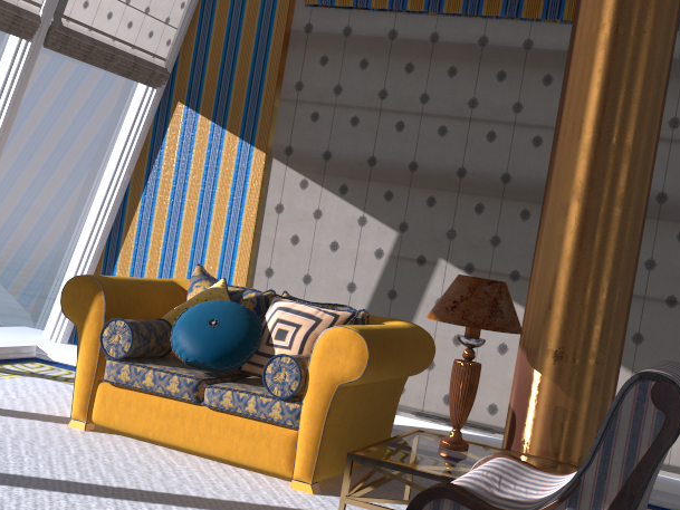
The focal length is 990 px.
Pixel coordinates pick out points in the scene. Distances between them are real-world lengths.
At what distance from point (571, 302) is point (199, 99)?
3.86m

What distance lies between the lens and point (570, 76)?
4.78 meters

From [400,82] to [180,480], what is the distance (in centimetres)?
347

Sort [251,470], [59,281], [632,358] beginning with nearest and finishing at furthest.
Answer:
1. [251,470]
2. [632,358]
3. [59,281]

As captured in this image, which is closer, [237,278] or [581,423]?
[581,423]

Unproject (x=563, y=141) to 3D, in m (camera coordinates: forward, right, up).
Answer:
(4.75, 1.07, 0.55)

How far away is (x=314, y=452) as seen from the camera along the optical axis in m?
4.70

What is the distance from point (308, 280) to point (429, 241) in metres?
0.94

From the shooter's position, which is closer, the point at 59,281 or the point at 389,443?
the point at 389,443

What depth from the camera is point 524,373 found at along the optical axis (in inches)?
187

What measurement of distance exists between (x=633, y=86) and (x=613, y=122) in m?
0.19

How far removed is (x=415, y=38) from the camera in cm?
692

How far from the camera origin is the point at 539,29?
6.59 m

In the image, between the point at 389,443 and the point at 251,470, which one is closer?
the point at 251,470

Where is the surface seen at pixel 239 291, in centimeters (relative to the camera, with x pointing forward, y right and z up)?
(560, -57, -21)

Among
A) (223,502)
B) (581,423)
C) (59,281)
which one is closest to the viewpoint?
(223,502)

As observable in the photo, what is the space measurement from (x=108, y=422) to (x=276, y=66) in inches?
125

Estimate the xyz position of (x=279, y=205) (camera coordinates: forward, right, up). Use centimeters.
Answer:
(725, -44, 36)

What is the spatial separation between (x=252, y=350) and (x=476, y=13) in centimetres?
299

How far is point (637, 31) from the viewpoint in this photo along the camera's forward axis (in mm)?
4601

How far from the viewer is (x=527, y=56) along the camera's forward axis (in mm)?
6609

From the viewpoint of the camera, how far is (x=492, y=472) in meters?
3.38

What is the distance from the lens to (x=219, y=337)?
506 cm
